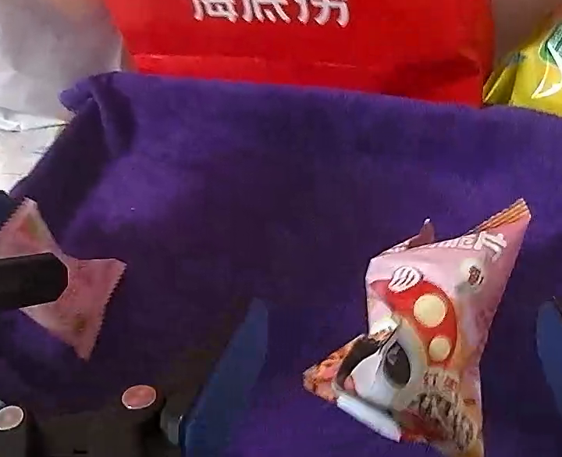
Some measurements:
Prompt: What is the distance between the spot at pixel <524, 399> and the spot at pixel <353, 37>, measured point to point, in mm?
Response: Close to 183 millimetres.

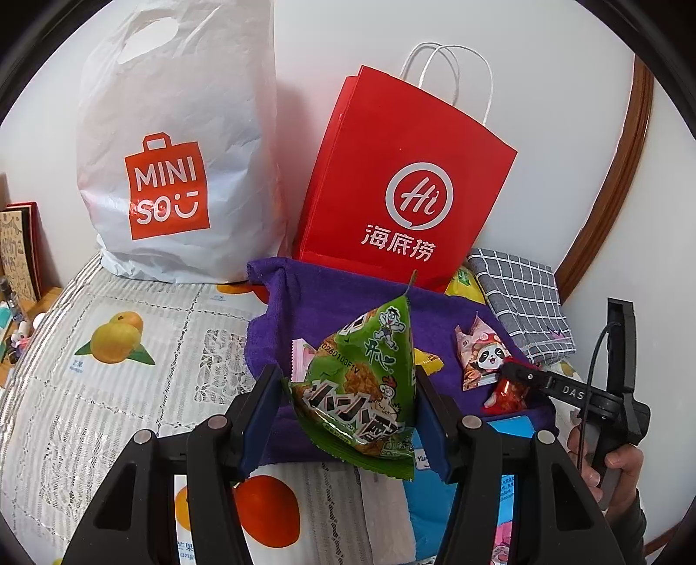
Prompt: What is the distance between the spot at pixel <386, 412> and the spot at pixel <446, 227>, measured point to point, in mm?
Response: Close to 281 millimetres.

